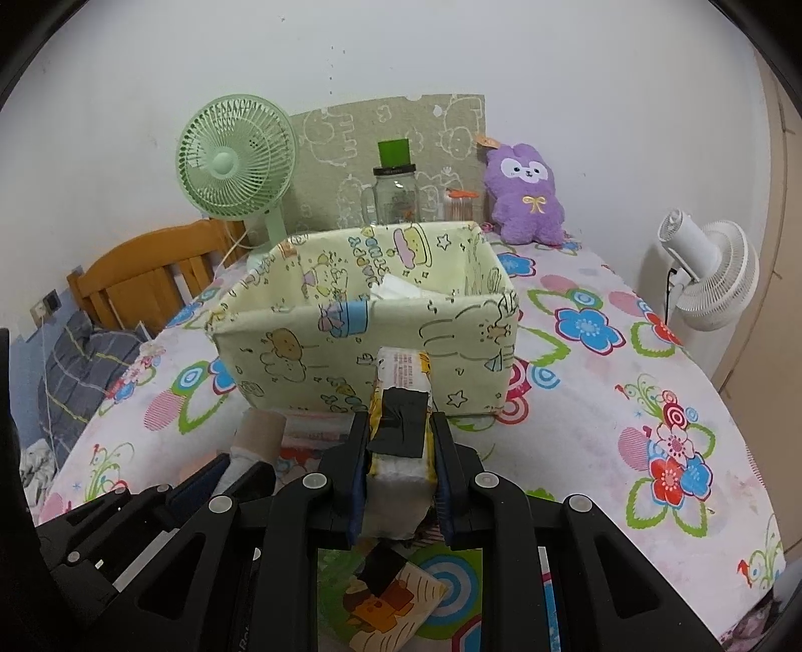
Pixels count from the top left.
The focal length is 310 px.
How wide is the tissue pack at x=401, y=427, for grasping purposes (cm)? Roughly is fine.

2 centimeters

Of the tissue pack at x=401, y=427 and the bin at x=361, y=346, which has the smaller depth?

The tissue pack

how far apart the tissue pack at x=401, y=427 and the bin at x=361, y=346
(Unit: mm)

80 millimeters

